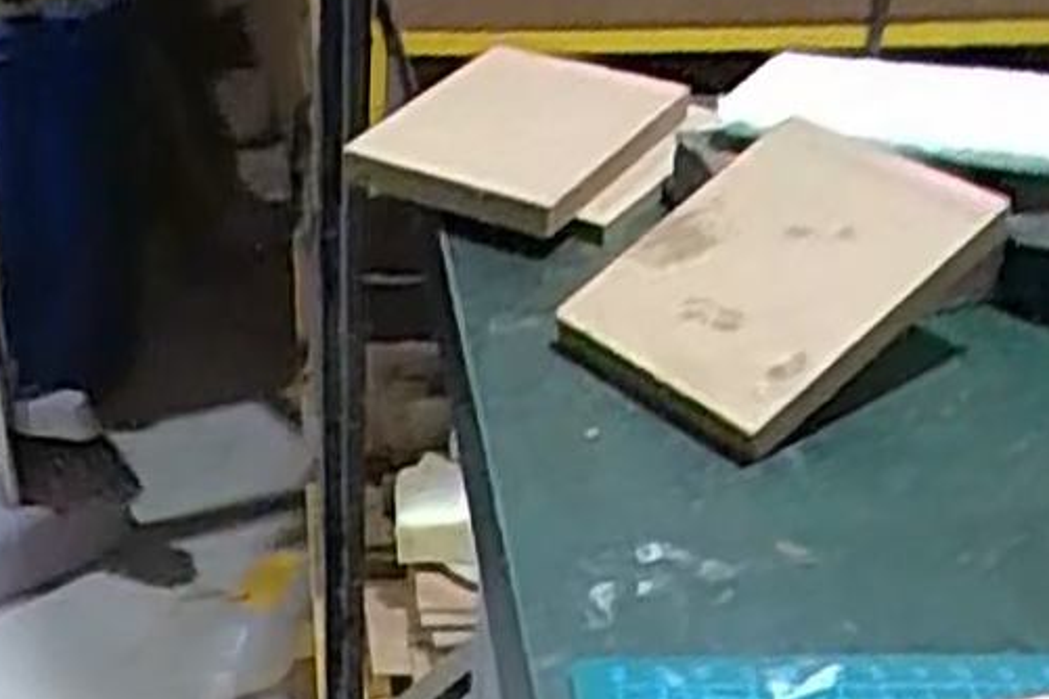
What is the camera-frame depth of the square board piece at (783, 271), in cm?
45.9
